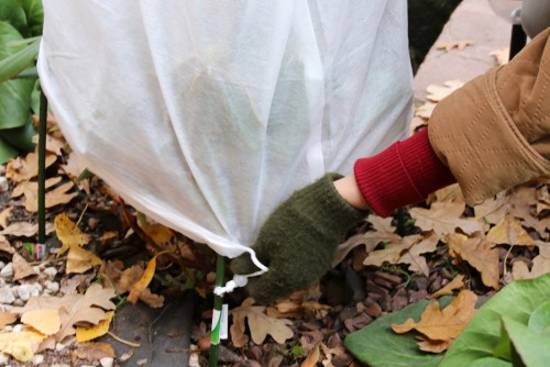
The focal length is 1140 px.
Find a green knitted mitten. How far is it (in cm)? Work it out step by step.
Position in the image: (298, 241)
Opposite edges: (251, 295), (341, 176)
Apparent size = √((341 - 251)² + (295 - 176)²) = 149 px
Physical size ≈ 17.8 cm
Depth = focal length · physical size / apparent size = 1140 · 17.8 / 149 = 136.2 cm
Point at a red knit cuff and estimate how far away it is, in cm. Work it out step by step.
Position in the image: (402, 175)
Opposite edges: (361, 191), (438, 159)
Apparent size = √((438 - 361)² + (191 - 159)²) = 83 px
Physical size ≈ 10.0 cm
Depth = focal length · physical size / apparent size = 1140 · 10.0 / 83 = 137.3 cm
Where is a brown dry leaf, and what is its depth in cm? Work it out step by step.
Position in the image: (442, 319)
Opposite edges: (396, 332), (474, 306)
Apparent size = √((474 - 396)² + (332 - 306)²) = 82 px
Physical size ≈ 10.0 cm
Depth = focal length · physical size / apparent size = 1140 · 10.0 / 82 = 139.0 cm
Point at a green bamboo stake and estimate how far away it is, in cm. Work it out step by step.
Position in the image: (42, 168)
Opposite edges: (42, 90), (42, 244)
Apparent size = 244 - 90 = 154 px
Physical size ≈ 20.7 cm
Depth = focal length · physical size / apparent size = 1140 · 20.7 / 154 = 153.2 cm
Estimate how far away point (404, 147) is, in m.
1.369
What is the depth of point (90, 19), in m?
1.294
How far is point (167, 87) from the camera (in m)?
1.278
